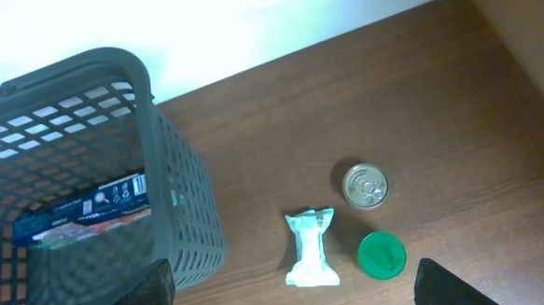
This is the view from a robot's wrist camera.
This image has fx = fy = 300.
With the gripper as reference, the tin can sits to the right.
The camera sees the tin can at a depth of 50.1cm.
